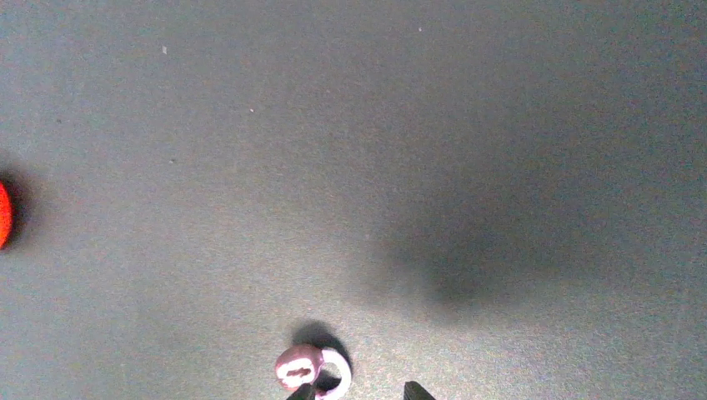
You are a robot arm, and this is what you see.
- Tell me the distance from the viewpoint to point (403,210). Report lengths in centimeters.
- 13.4 centimeters
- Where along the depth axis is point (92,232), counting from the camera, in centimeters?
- 17.4 centimeters
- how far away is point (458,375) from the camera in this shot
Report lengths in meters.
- 0.130 meters
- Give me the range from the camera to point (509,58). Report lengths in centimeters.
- 12.2 centimeters
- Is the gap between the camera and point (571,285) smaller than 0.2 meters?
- yes
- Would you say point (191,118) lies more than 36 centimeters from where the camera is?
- no
